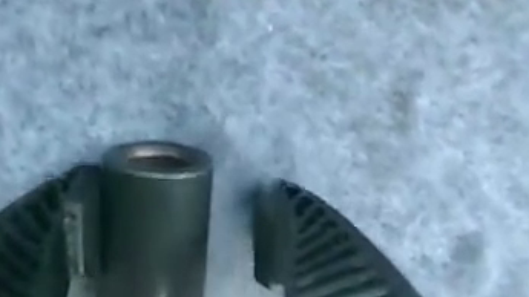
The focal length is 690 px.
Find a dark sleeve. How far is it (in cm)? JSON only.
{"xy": [152, 256], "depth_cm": 10.6}
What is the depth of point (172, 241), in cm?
10.6
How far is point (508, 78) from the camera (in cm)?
11.4
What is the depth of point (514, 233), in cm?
11.9
